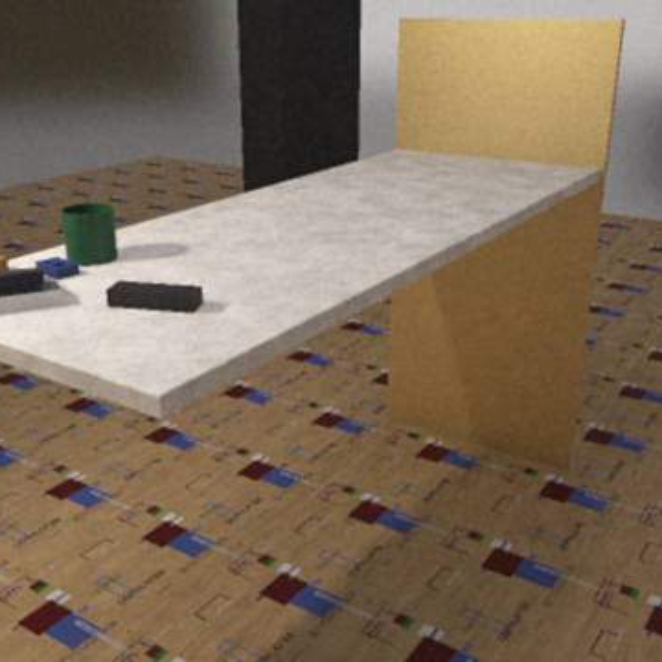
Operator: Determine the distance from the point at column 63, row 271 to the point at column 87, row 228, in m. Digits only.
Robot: 0.085
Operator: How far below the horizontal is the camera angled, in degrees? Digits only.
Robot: 21
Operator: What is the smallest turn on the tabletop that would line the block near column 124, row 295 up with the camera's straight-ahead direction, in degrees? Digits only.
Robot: 79
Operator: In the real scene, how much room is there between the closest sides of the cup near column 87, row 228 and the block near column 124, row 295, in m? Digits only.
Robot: 0.172
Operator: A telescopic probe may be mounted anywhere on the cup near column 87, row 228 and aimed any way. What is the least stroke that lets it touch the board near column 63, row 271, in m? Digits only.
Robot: 0.020
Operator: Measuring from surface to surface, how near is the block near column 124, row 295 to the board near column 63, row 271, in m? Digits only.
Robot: 0.138
